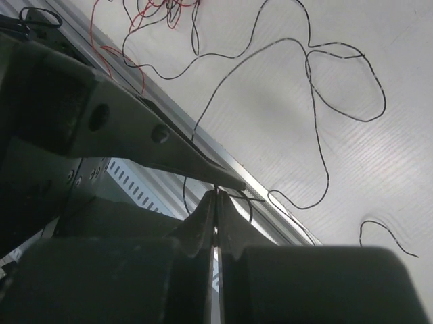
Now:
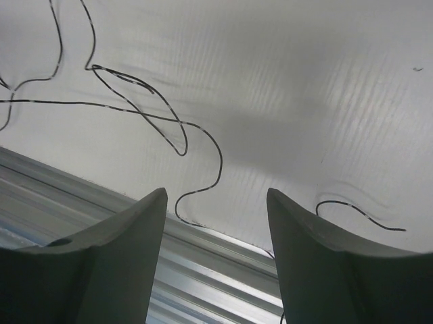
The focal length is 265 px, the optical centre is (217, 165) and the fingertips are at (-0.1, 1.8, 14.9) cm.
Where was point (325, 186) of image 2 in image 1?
[374, 212]
